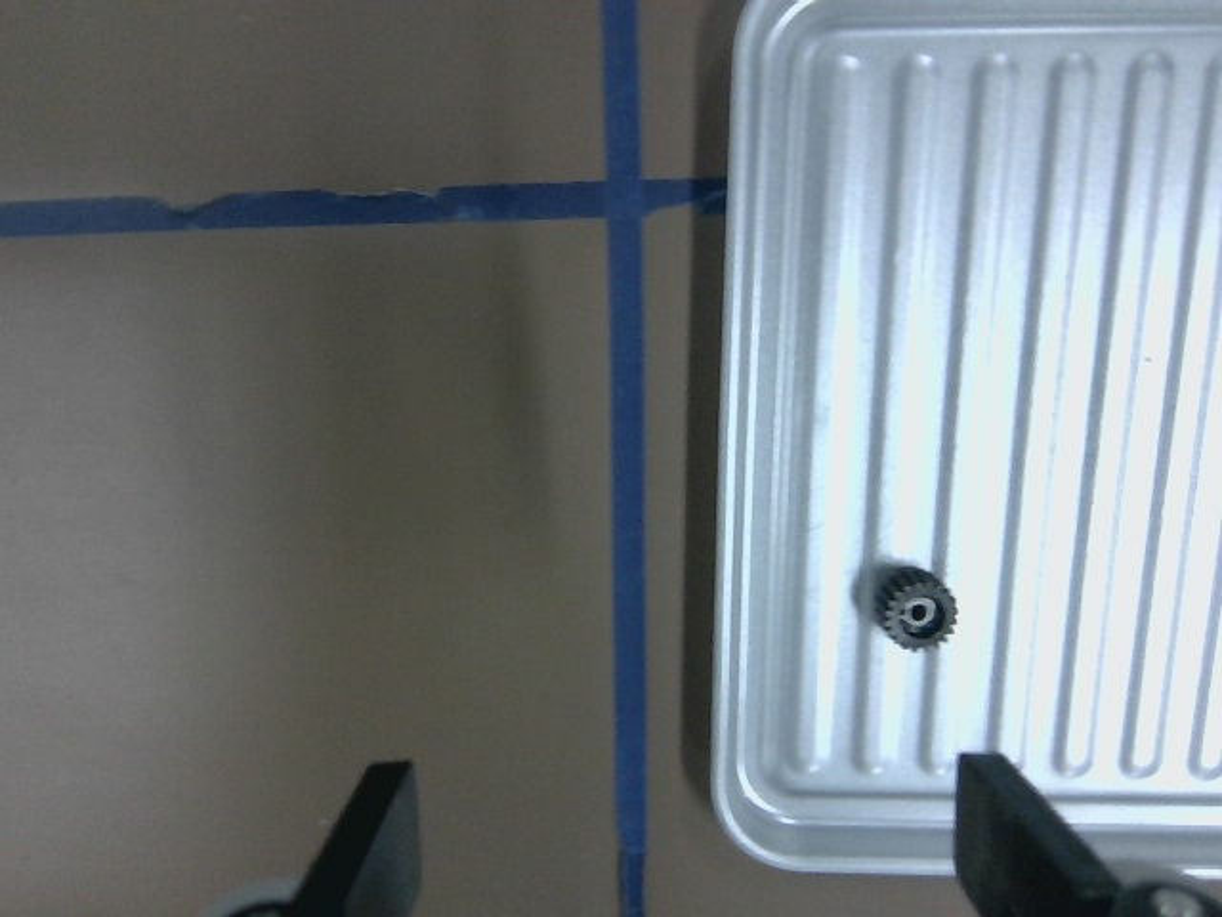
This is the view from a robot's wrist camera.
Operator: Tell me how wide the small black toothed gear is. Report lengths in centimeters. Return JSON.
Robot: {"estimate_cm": 2.1}
